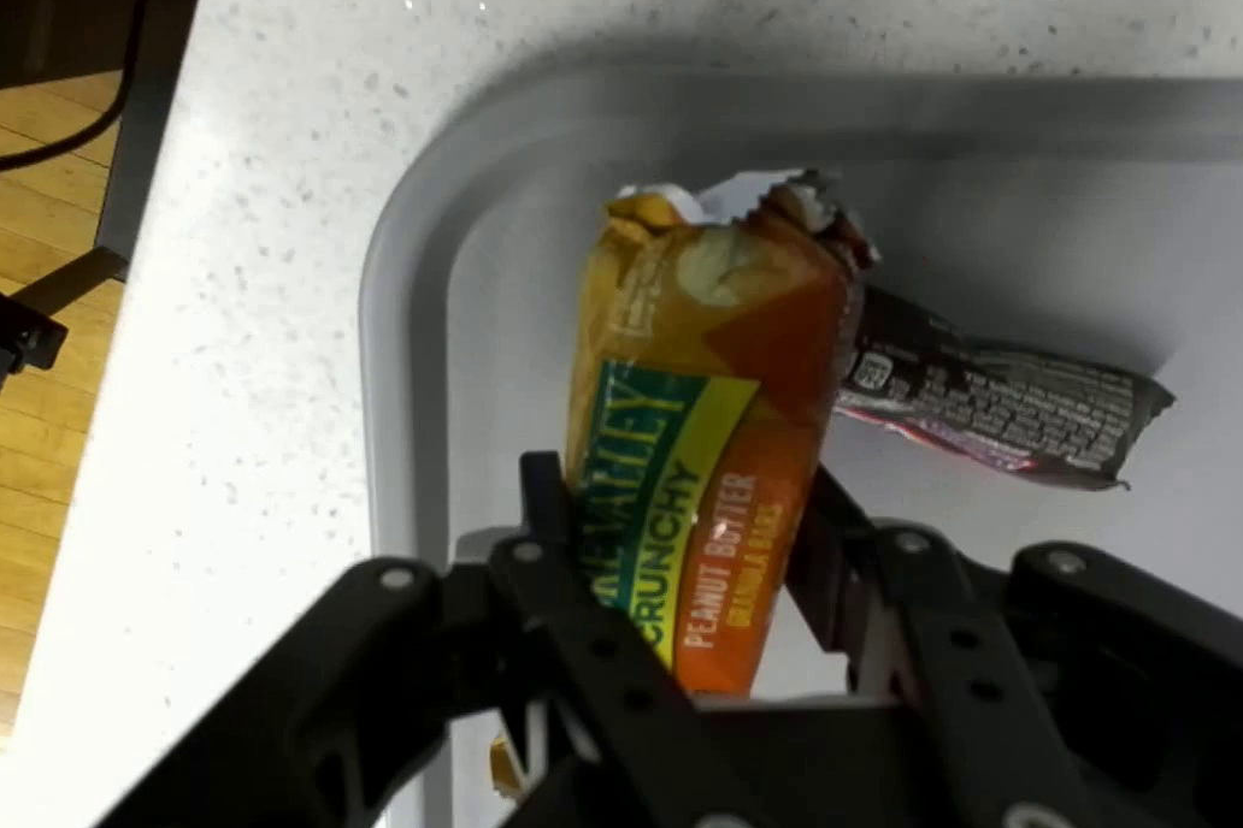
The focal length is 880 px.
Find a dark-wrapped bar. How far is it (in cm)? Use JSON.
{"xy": [1000, 408], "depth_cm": 20.0}
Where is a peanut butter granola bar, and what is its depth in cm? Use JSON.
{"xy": [711, 444], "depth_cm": 13.9}
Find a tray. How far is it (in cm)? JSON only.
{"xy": [407, 349], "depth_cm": 20.6}
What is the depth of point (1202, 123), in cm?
19.4
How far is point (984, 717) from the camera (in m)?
0.083
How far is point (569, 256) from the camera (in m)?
0.213
